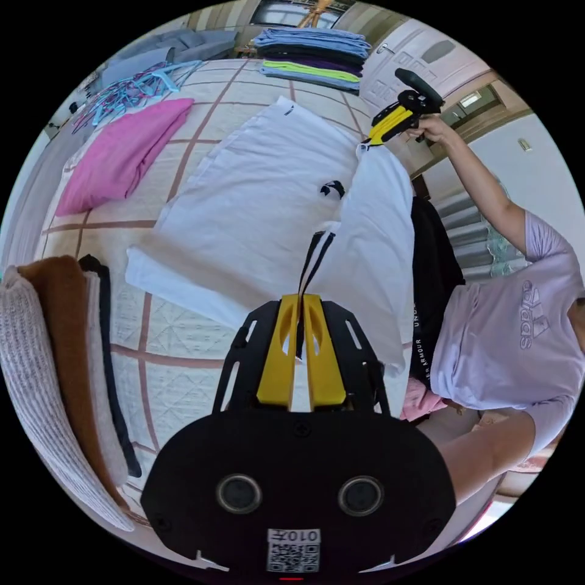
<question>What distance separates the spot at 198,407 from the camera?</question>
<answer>Somewhere near 18.5 centimeters.</answer>
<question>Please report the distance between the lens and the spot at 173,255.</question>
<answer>The camera is 19.0 centimeters from the spot at 173,255.</answer>
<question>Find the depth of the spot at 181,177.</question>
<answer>Maybe 19.4 centimeters.</answer>
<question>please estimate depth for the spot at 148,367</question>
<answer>The spot at 148,367 sits about 16.8 centimeters away.</answer>
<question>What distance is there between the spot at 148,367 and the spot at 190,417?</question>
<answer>9.1 centimeters</answer>
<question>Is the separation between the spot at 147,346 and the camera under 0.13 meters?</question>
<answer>no</answer>
